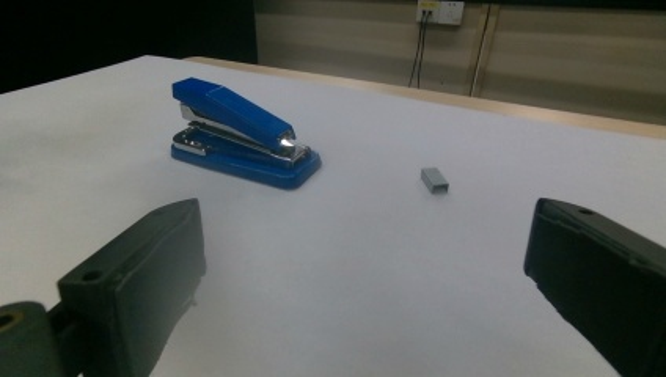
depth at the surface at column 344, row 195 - 25 cm
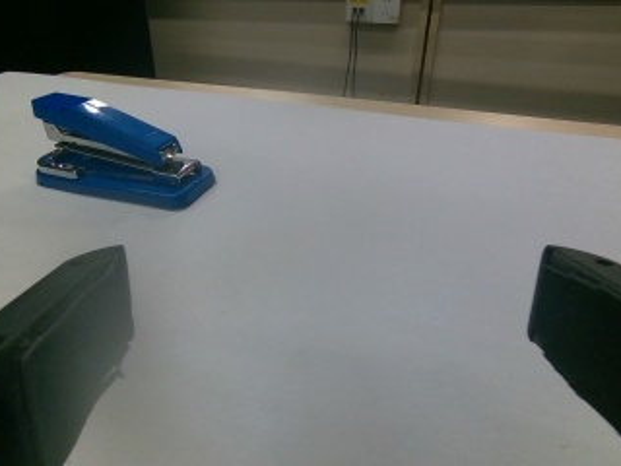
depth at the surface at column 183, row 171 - 28 cm
